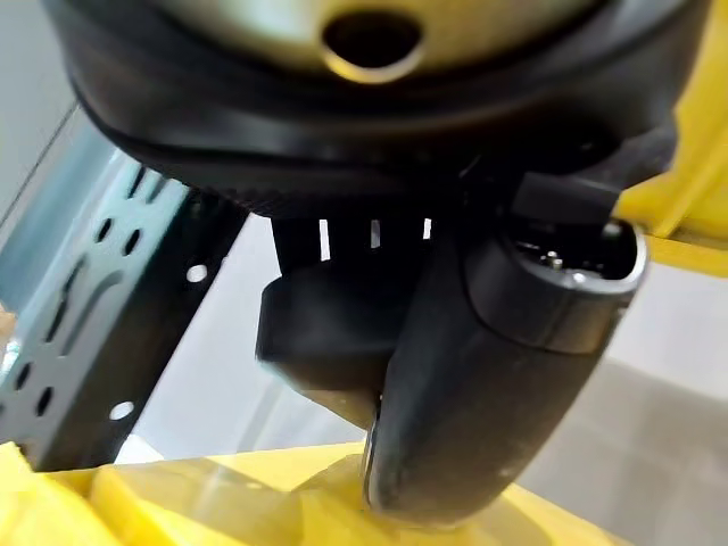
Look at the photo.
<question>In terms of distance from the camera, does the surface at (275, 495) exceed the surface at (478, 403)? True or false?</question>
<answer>true</answer>
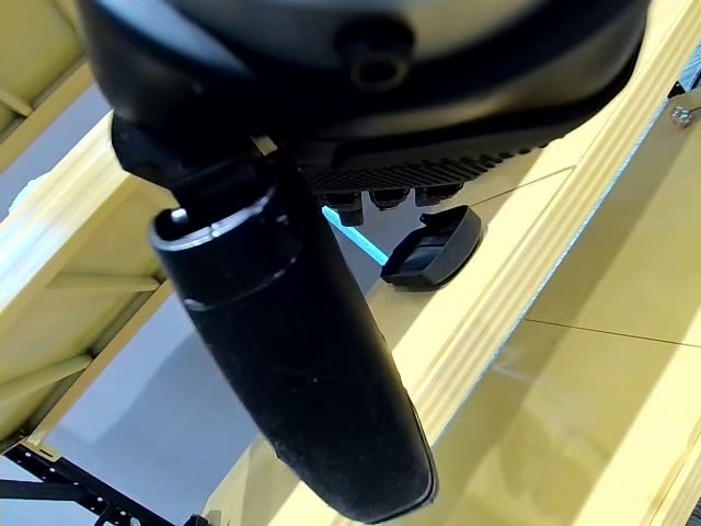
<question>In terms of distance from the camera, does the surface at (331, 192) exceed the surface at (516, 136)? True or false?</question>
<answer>true</answer>
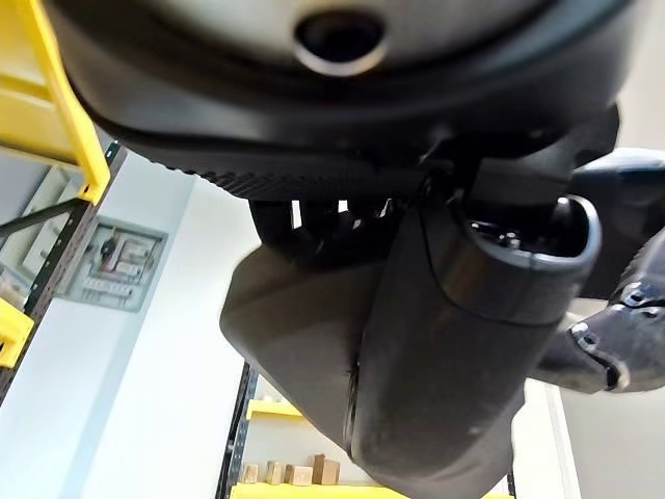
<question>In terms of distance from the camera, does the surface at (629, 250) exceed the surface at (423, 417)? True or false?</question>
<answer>true</answer>
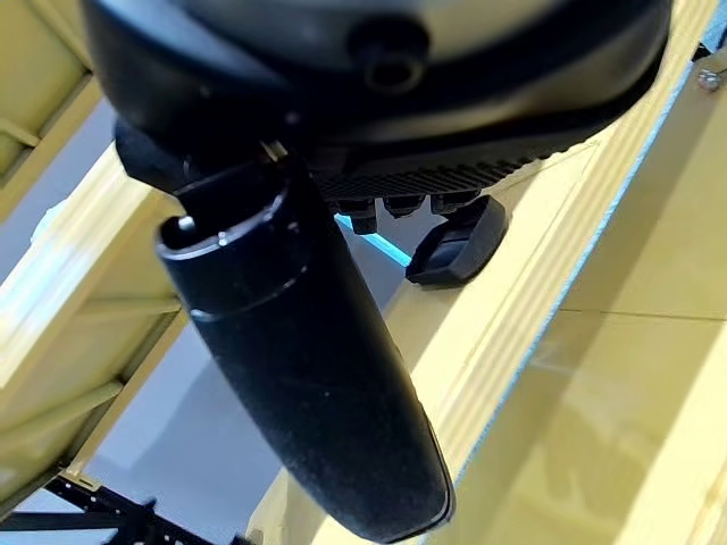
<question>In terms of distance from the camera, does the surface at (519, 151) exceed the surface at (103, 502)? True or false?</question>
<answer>false</answer>
